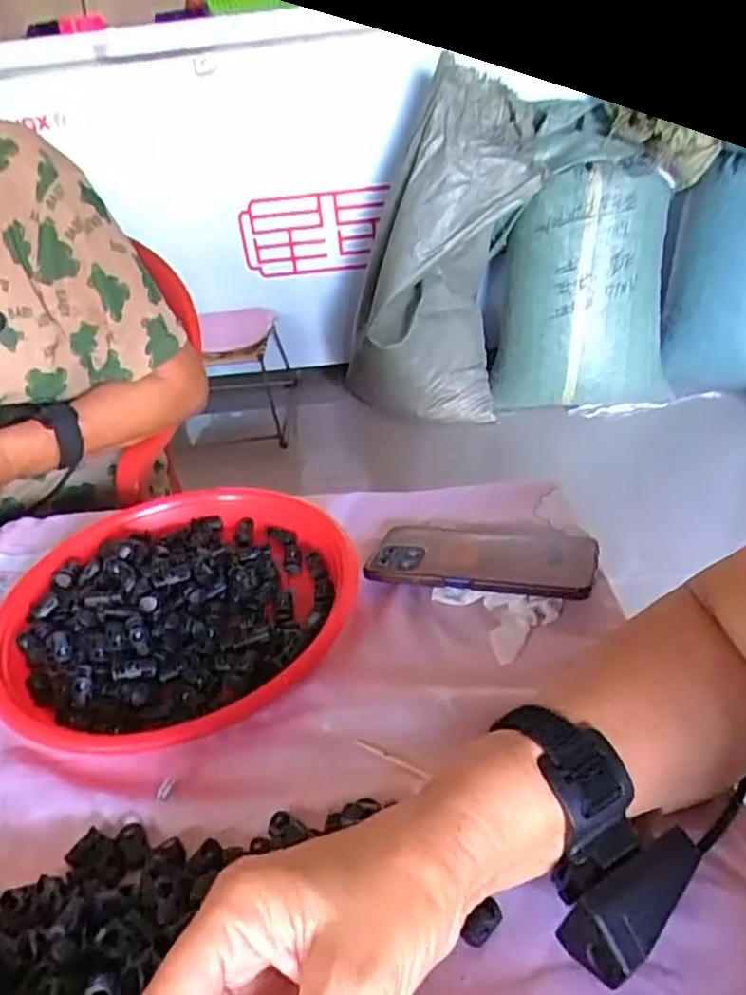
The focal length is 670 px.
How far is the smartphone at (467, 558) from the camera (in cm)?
50.7
